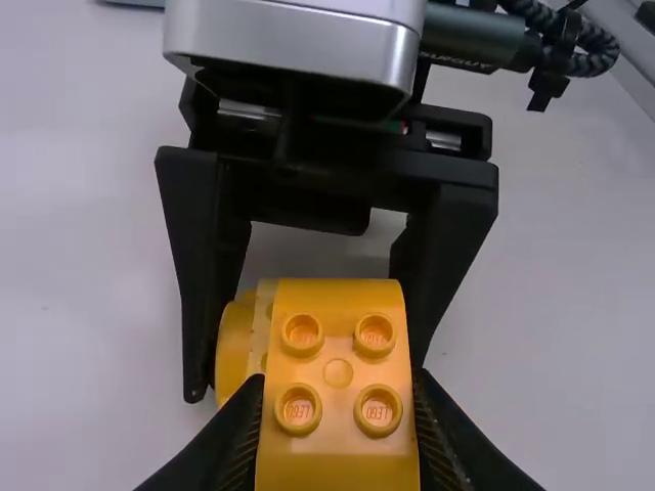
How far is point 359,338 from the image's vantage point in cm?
8.7

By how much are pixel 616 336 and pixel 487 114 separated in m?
0.181

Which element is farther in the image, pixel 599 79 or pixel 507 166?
pixel 599 79

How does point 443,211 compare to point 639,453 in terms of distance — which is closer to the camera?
point 443,211

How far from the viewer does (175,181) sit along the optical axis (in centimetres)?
11.5

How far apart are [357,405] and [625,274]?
188 millimetres

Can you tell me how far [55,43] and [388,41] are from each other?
0.352 metres

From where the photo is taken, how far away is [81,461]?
12.7 cm

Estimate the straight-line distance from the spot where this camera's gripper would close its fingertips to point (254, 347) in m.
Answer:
0.027

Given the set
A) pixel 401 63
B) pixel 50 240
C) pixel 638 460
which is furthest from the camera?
pixel 50 240

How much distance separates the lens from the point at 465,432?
0.064 m

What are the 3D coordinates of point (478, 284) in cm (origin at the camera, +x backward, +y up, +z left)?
(-18.8, -1.7, -6.7)

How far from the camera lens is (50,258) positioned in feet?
0.579

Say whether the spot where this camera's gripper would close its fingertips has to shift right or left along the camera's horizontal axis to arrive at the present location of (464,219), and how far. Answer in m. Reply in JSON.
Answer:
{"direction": "right", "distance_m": 0.036}

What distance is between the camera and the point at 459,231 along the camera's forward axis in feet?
0.381

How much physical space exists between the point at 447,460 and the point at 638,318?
17.5cm

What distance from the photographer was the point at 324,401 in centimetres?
8.2

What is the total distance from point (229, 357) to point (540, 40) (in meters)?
0.113

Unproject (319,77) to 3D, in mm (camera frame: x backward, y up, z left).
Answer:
(-71, 31, 3)

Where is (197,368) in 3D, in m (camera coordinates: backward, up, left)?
(-0.123, -0.037, 0.043)

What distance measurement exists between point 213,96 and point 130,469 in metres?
0.122

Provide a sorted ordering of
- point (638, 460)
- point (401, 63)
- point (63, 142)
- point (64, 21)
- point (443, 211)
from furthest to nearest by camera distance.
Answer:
point (64, 21) > point (63, 142) > point (638, 460) > point (443, 211) > point (401, 63)

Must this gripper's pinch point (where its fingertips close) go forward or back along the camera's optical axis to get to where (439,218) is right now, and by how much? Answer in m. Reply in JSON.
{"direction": "forward", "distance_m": 0.020}

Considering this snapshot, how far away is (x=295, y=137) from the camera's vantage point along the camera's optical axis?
4.57 inches

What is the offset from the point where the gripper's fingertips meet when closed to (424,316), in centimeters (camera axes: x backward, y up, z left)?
(-2.7, 1.4, -2.6)

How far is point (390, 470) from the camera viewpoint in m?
0.077

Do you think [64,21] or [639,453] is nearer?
[639,453]
